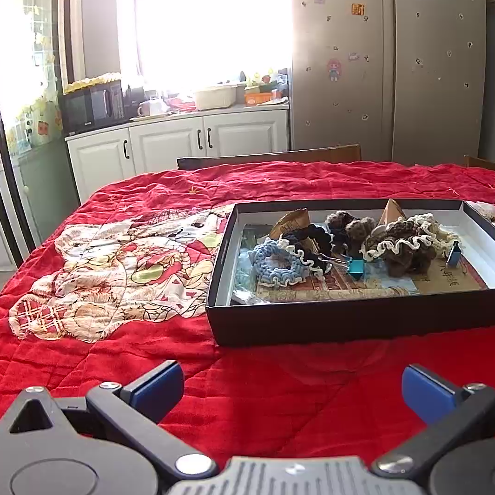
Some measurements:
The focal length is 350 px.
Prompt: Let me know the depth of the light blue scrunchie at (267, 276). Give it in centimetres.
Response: around 33.2 cm

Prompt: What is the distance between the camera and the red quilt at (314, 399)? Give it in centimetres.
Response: around 23.3 cm

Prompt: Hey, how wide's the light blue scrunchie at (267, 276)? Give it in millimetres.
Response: around 47 mm

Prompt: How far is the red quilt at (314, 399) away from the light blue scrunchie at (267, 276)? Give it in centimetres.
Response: around 13.8 cm

